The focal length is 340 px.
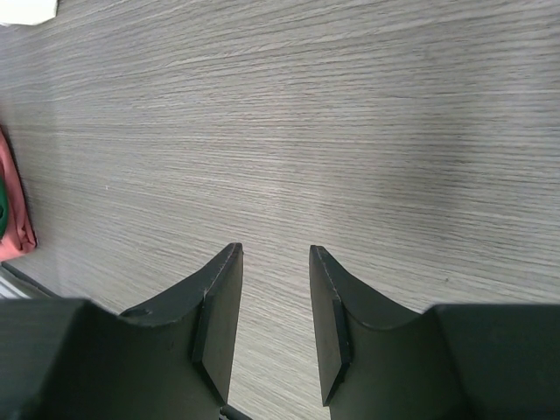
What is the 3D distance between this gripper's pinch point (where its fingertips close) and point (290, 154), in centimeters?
7.8

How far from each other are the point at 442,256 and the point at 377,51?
0.106m

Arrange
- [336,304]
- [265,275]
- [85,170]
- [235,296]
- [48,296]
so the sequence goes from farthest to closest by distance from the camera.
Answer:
[48,296] > [85,170] > [265,275] > [235,296] > [336,304]

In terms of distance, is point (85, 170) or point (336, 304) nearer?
point (336, 304)

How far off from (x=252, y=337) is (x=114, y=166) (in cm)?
20.3

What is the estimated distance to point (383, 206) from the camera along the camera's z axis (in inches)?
7.14

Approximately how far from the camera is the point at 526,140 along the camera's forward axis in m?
0.140

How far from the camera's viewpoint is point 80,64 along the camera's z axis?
320mm

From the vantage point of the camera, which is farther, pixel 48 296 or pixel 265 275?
pixel 48 296

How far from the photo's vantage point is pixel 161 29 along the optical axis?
0.249 metres

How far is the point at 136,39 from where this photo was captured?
26.7 cm

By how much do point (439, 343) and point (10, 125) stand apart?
1.858 feet

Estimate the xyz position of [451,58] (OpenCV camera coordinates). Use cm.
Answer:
(7.5, -6.7, 14.9)

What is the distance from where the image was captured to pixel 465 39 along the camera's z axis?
145 millimetres

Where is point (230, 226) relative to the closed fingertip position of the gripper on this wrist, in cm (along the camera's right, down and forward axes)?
(-3.4, -0.6, 10.0)

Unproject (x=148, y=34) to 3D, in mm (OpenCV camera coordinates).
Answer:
(-101, -133, 258)

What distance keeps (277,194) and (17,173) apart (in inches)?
17.16

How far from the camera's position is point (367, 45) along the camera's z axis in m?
0.169

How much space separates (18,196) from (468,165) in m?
0.534

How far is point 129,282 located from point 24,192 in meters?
0.246

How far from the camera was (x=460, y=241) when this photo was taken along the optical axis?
0.535 ft

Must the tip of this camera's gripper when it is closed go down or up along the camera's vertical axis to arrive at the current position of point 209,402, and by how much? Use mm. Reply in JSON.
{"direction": "down", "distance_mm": 30}

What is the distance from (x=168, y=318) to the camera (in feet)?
0.218

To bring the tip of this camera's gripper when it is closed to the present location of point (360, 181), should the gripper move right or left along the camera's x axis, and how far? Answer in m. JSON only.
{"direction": "right", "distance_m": 0.046}

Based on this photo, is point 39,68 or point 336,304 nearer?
point 336,304

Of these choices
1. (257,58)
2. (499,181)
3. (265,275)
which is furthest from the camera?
(265,275)

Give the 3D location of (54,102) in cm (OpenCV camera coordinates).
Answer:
(-24.3, -11.5, 36.4)
